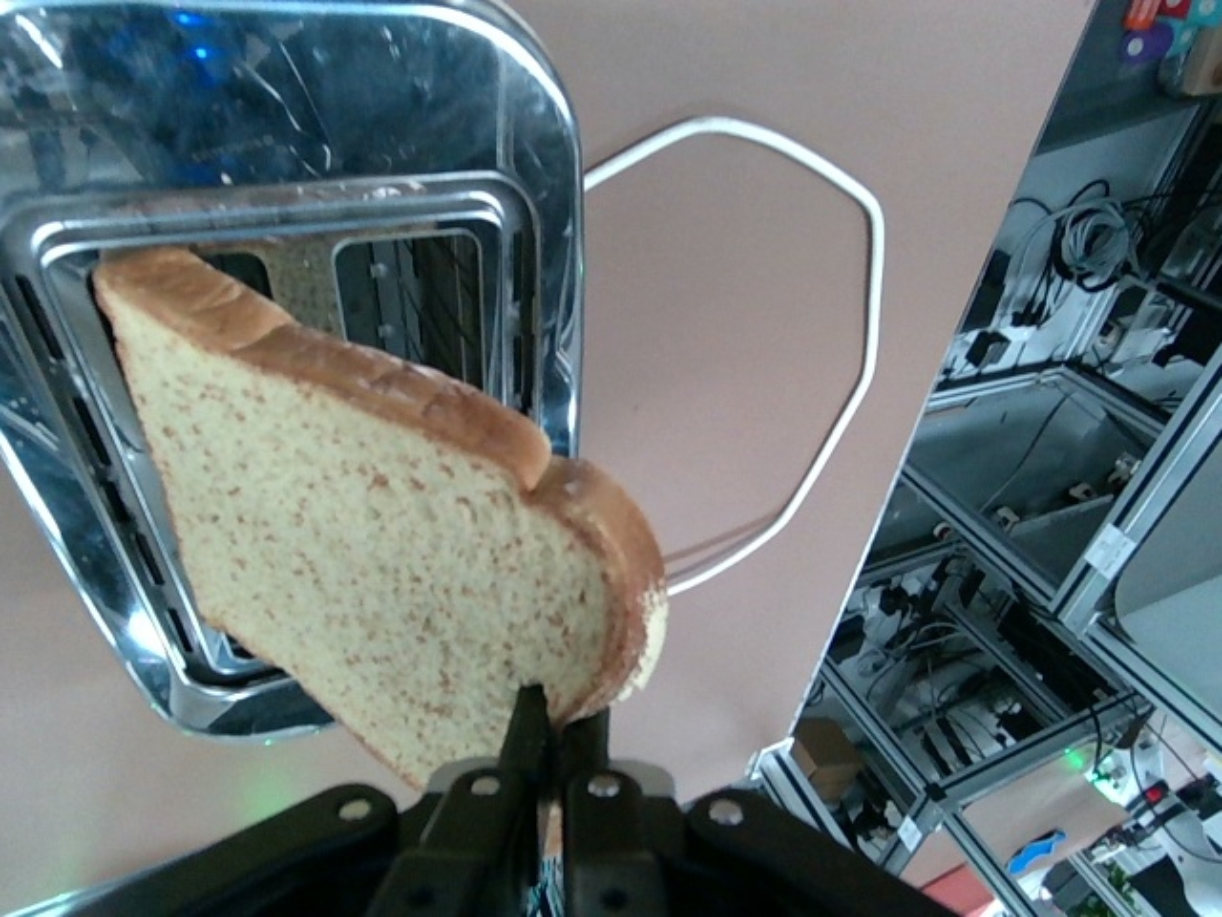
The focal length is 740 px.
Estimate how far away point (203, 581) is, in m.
0.210
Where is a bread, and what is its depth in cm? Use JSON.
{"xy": [384, 530], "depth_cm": 16.2}
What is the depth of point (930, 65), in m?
0.431
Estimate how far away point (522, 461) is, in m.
0.141
